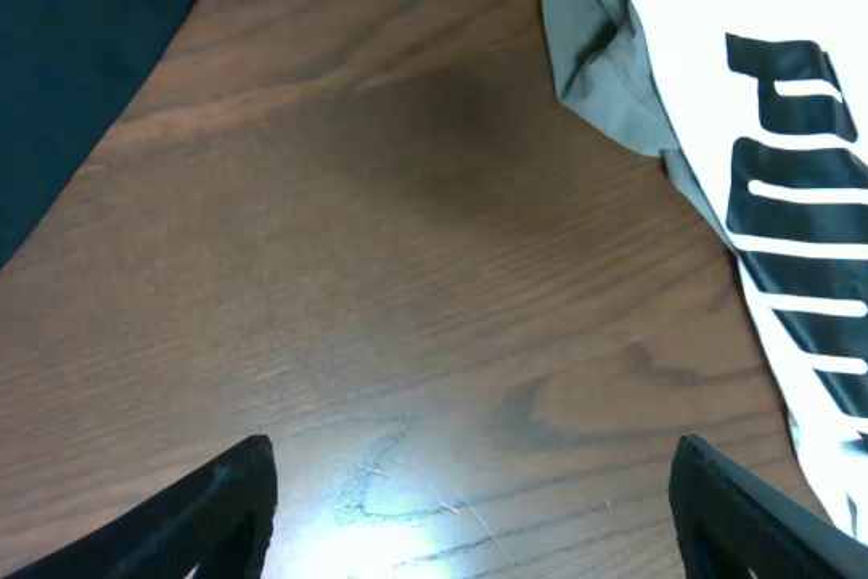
From where the fingers are now, what move reaches the black cloth seen at 60,55? Give all three directions. (Unit: cm) Leave out the unit. Count right and down and forward as positive. -> (-22.2, -6.9, +23.0)
